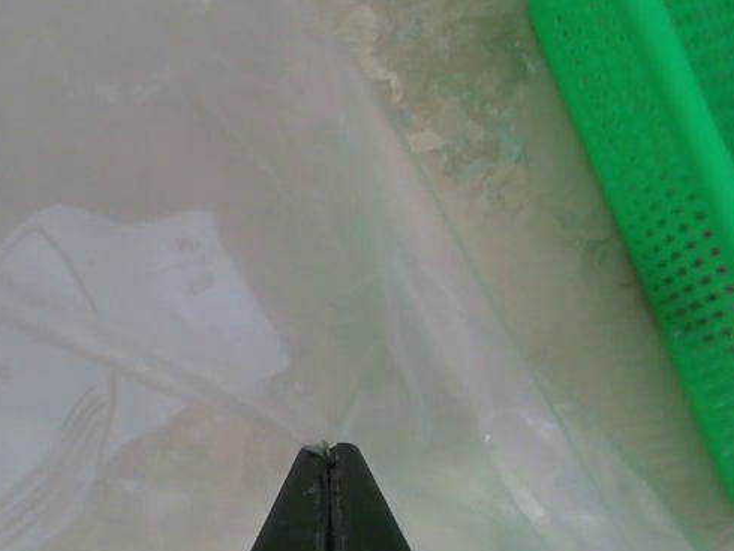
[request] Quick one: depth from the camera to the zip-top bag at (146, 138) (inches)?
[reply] 9.6 inches
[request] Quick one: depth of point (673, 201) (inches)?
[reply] 9.2 inches
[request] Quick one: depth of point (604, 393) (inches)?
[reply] 11.3 inches
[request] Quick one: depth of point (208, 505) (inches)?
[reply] 9.4 inches
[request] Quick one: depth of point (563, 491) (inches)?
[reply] 10.9 inches
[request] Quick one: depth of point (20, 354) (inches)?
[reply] 8.9 inches
